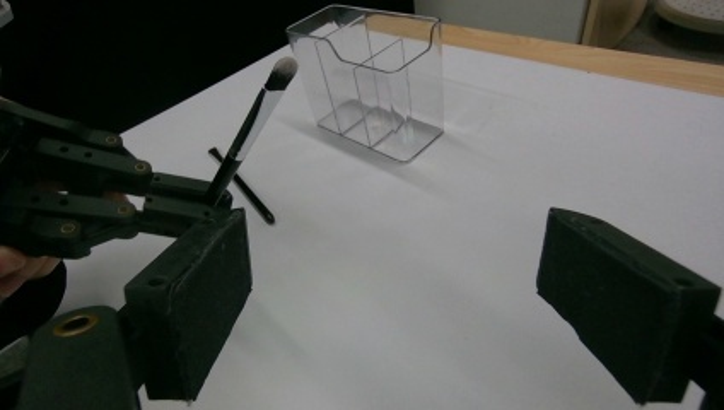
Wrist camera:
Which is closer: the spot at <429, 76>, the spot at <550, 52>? the spot at <429, 76>
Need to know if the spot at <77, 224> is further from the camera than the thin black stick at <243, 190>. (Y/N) N
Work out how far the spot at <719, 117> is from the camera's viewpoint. 11.4 inches
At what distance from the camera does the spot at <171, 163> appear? 15.5 inches
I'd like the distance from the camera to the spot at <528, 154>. 11.9 inches
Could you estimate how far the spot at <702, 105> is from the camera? 11.9 inches
